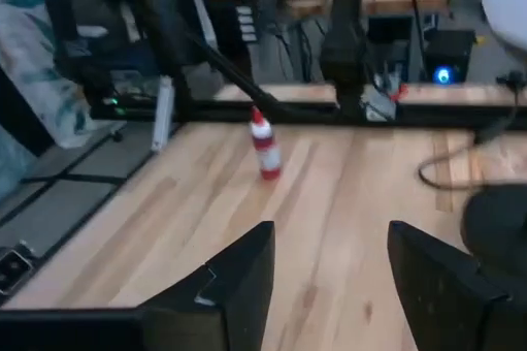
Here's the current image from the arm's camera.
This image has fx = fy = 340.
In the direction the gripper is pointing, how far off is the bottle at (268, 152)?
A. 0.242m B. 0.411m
B. 0.411m
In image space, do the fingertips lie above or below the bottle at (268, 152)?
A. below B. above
A. below
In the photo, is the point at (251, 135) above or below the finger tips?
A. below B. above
B. above
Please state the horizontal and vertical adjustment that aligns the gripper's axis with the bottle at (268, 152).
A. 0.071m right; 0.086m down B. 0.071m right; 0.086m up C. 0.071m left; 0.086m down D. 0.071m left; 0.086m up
C. 0.071m left; 0.086m down
